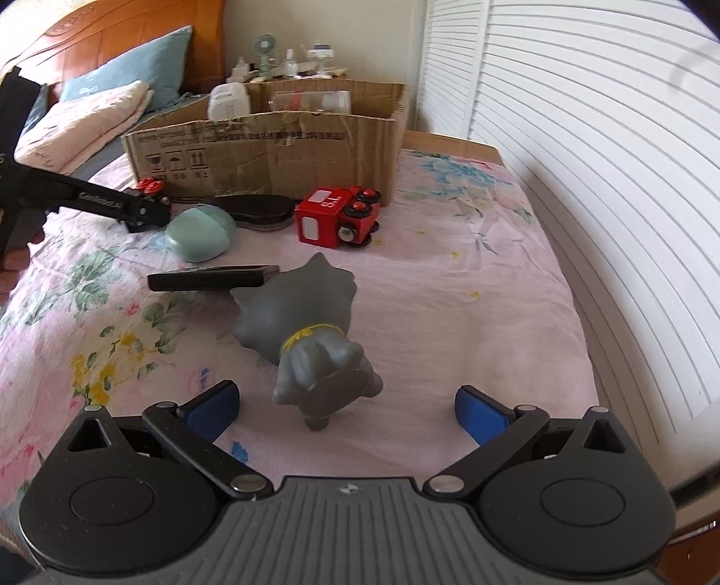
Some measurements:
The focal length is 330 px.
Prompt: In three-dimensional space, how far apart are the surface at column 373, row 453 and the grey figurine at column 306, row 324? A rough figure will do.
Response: 6 centimeters

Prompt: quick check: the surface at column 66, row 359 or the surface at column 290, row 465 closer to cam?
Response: The surface at column 290, row 465

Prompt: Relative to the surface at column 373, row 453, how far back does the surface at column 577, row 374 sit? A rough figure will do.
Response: 2 centimeters

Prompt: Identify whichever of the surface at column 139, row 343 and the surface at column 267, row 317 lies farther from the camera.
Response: The surface at column 139, row 343

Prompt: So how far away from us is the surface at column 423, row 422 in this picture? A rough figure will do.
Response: 14 centimeters

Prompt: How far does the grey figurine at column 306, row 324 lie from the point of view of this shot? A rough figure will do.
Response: 13 centimeters

